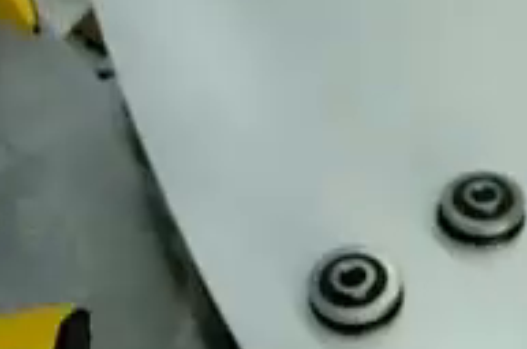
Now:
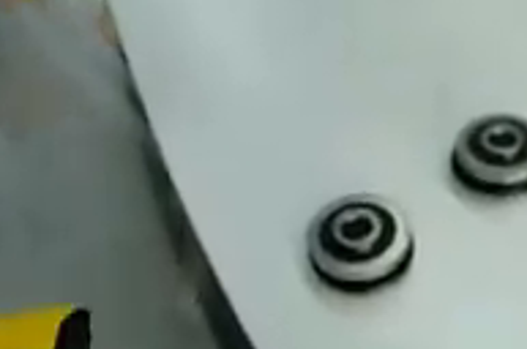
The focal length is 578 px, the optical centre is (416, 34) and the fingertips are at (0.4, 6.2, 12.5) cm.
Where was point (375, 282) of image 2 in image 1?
[369, 325]
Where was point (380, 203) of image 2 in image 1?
[373, 254]
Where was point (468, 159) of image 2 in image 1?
[452, 213]
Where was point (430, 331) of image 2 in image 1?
out of view
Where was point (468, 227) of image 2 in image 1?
[454, 276]
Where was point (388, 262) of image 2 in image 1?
[381, 307]
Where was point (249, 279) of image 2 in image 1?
[253, 322]
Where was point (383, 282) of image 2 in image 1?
[376, 325]
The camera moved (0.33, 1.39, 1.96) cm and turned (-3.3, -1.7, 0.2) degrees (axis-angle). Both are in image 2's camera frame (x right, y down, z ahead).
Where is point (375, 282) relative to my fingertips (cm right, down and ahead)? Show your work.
Match in image 1: (369, 325)
Lens distortion: too large to triangulate
Depth by eye ≈ 20.6 cm
Right of the camera ≈ -1.6 cm
Down from the camera ≈ 9.5 cm
Offset = (right, down, depth) - fingertips = (-1.6, 9.5, 20.6) - (0.4, 6.2, 12.5) = (-2.0, 3.3, 8.1) cm
Is that point where the fingertips would close? no
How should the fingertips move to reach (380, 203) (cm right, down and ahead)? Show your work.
Match in image 1: (373, 254)
Lens distortion: too large to triangulate
Depth by eye ≈ 22.8 cm
Right of the camera ≈ -1.5 cm
Down from the camera ≈ 6.9 cm
Offset = (right, down, depth) - fingertips = (-1.5, 6.9, 22.8) - (0.4, 6.2, 12.5) = (-1.9, 0.7, 10.3) cm
Is that point where the fingertips would close? no
